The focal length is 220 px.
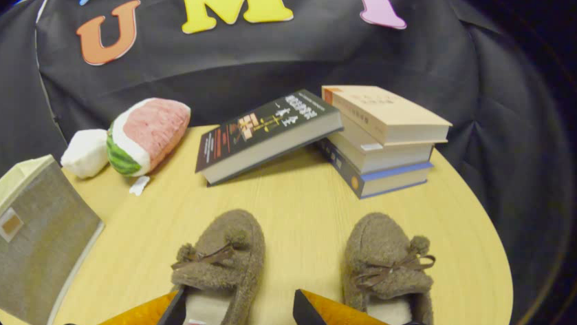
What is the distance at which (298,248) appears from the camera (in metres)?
0.258

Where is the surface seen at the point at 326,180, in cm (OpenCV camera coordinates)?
(6.9, 3.4, 39.6)

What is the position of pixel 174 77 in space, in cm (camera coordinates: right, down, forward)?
(-35.6, -34.5, 62.0)

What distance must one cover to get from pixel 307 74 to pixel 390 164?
1.464 ft

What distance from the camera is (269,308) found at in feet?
0.583

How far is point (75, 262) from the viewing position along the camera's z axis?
18.1 cm

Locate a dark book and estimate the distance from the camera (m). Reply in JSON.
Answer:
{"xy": [267, 133], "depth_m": 0.373}

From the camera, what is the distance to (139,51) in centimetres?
55.1

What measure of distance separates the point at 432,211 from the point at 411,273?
0.232 meters

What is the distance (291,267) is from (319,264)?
3.4 cm

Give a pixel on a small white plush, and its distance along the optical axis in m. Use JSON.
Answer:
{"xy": [86, 152], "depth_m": 0.371}

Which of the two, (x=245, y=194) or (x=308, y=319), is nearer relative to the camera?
(x=308, y=319)

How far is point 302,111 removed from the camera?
1.304 feet

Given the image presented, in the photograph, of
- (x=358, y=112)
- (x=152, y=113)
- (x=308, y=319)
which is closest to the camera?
(x=308, y=319)

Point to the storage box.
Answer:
[29,253]

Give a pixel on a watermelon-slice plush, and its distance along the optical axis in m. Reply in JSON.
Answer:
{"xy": [146, 136], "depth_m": 0.385}

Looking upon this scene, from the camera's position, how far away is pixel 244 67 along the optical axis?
624mm

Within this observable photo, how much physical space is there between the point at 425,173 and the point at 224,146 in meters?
0.391

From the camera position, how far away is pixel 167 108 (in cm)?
48.7

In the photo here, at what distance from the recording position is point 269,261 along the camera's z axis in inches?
9.31

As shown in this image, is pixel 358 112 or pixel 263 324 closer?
pixel 263 324
